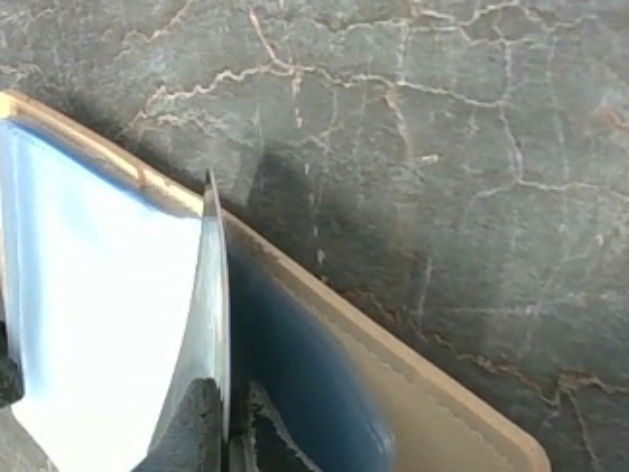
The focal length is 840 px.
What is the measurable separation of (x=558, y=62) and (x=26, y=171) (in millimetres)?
132

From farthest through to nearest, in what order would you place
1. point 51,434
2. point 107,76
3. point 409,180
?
point 51,434 > point 107,76 > point 409,180

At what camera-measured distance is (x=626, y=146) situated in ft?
0.349

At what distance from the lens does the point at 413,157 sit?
129 mm

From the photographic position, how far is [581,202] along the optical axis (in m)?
0.111

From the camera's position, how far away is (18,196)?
0.202m

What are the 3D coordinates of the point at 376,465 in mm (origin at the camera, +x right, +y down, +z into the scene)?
(10, 38, 136)

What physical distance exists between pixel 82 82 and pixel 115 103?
0.014 m

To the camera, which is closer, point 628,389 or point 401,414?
point 628,389

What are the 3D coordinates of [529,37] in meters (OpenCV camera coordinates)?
(0.027, -0.025, 0.113)

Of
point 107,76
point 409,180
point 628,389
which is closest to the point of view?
point 628,389

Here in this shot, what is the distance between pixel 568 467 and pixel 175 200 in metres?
0.091

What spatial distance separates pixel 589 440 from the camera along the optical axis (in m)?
0.115

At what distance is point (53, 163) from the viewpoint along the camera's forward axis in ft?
0.620

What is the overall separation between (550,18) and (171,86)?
3.25 inches

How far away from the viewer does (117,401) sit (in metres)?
0.197

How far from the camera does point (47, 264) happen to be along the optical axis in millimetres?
204

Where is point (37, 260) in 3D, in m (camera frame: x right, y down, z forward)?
(-0.070, 0.006, 0.205)

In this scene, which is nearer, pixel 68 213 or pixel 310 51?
pixel 310 51

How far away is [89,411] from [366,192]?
0.109 m

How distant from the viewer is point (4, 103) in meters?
0.200

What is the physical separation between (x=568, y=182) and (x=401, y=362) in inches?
1.50

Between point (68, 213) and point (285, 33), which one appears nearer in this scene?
point (285, 33)
